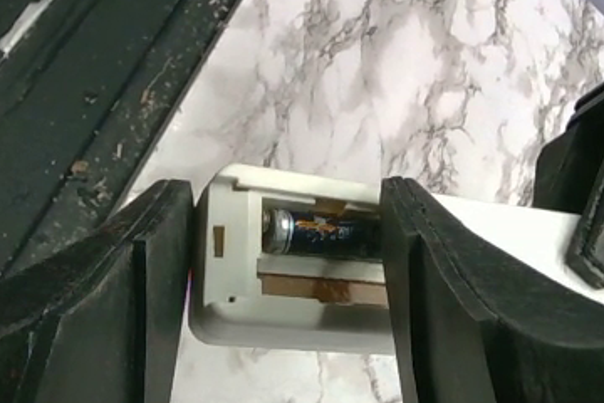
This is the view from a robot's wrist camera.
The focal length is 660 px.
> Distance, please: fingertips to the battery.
10 millimeters.
